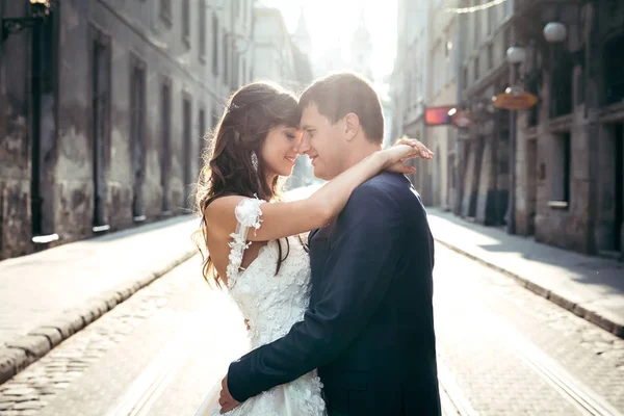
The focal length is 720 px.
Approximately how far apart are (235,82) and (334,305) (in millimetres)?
39482

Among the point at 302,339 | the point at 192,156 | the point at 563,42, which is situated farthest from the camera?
the point at 192,156

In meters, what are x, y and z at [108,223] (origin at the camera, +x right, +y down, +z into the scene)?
(-4.81, 0.36, 16.97)

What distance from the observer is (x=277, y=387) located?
7.23ft

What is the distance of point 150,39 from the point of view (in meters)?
20.5

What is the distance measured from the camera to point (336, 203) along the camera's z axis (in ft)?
7.11

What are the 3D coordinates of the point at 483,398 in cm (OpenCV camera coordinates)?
(109, 121, 457)

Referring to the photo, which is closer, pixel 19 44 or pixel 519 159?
pixel 19 44

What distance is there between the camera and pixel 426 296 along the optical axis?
2.02 metres

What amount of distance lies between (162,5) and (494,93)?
34.4 ft

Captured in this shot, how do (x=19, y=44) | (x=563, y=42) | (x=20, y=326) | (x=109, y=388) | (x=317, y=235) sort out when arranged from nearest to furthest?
(x=317, y=235) < (x=109, y=388) < (x=20, y=326) < (x=19, y=44) < (x=563, y=42)

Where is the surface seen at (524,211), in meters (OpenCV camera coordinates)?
(5.28, 0.09, 17.83)

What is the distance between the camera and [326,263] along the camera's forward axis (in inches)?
81.7

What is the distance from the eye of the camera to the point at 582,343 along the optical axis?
6.27 meters

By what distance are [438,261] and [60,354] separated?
8088 millimetres

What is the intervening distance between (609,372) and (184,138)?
922 inches

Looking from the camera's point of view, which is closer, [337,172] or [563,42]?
[337,172]

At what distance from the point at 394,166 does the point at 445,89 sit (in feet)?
101

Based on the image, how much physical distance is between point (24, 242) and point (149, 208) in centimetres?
893

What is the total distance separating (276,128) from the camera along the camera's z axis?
8.88 feet

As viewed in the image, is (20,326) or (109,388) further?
(20,326)

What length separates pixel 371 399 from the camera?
6.41 ft

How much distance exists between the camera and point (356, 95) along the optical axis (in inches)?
85.7
